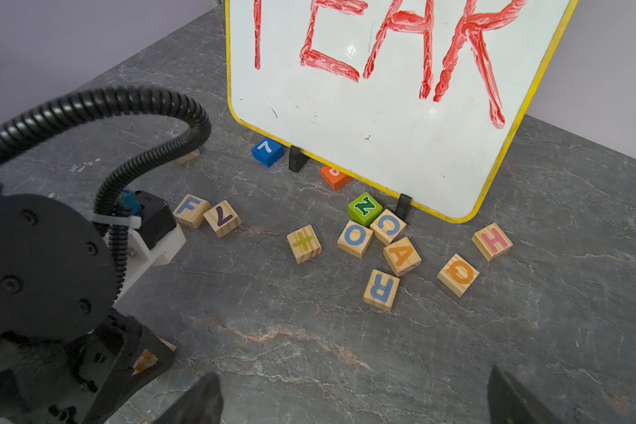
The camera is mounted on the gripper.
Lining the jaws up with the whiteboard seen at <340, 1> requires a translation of 0.6 inches to the left and 5.1 inches up.
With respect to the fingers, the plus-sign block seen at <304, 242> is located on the left.
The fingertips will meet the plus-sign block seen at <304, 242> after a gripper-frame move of 2.2 inches to the left, 3.4 inches down and 9.0 inches forward.
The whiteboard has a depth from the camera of 12.0 inches.
